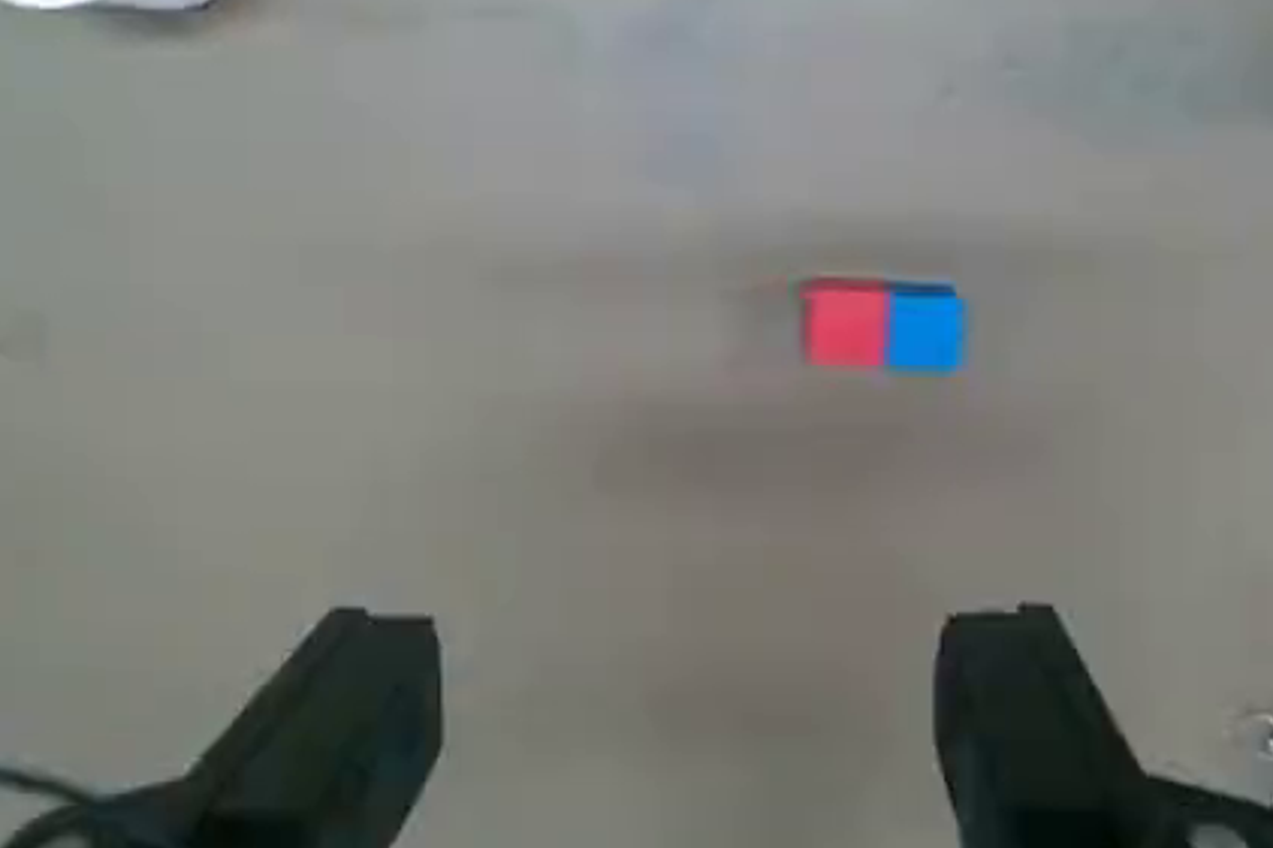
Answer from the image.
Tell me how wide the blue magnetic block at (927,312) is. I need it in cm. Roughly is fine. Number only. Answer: 4
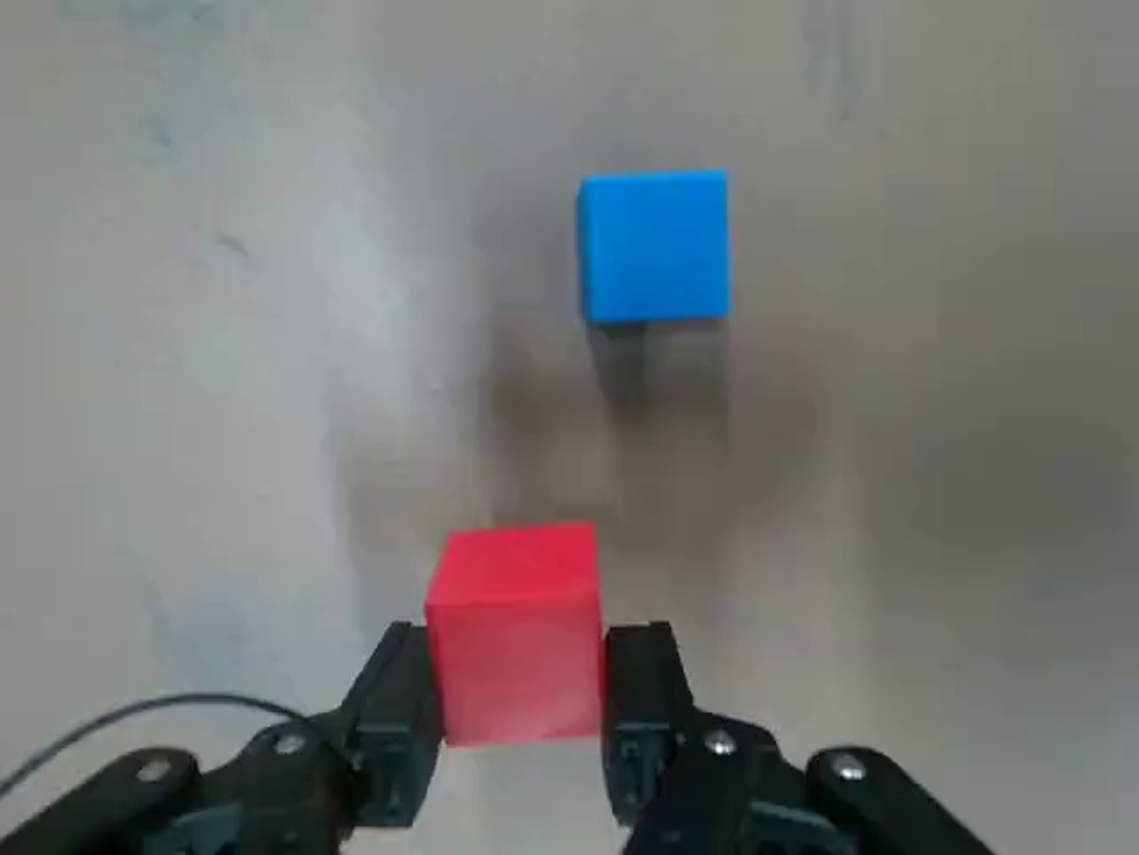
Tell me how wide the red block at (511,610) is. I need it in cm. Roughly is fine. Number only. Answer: 3
